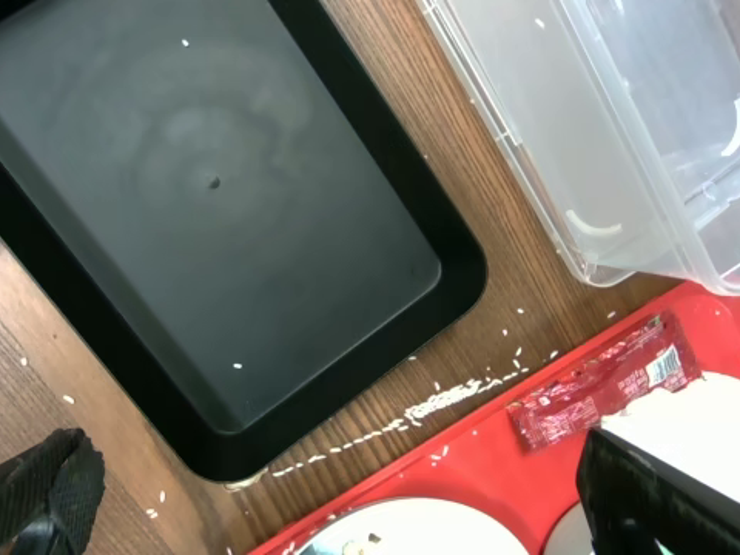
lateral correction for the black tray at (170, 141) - Left.
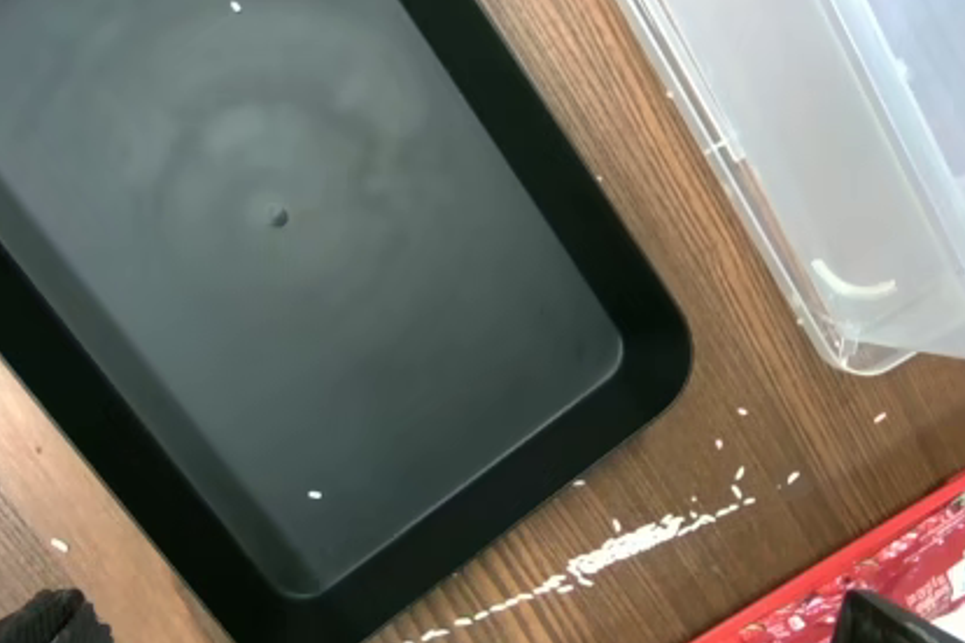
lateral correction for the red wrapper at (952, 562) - Right.
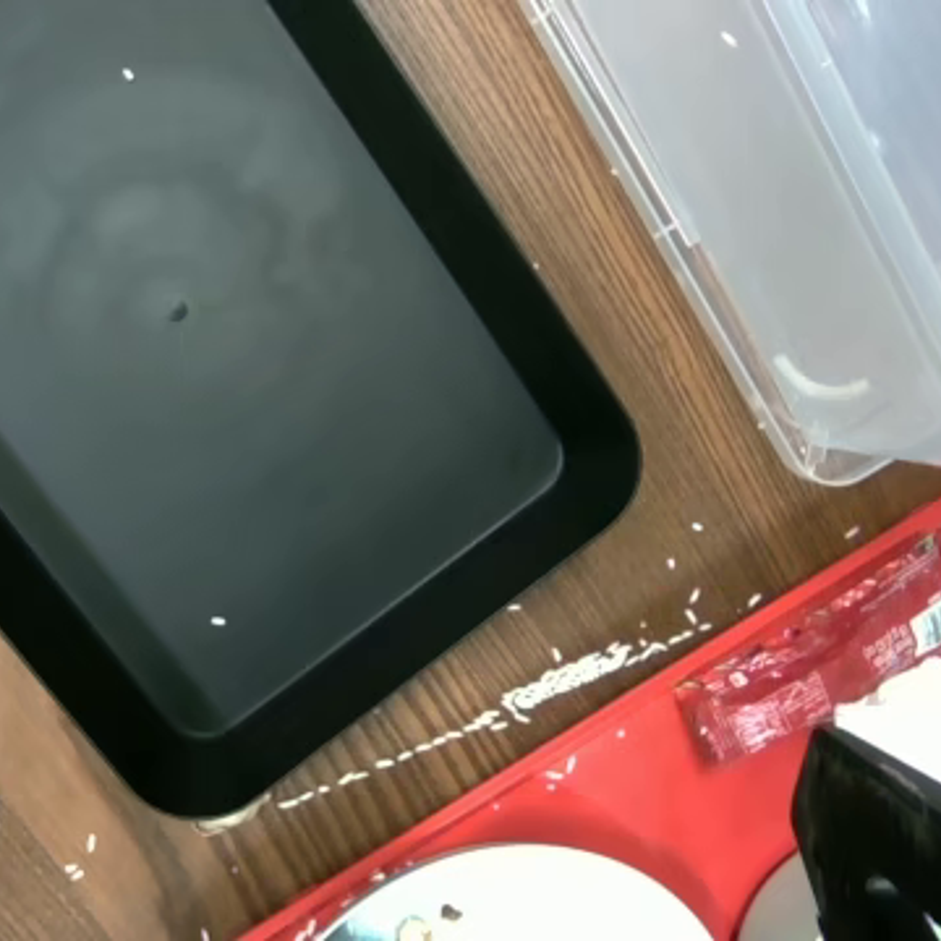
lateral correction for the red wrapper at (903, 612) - Right.
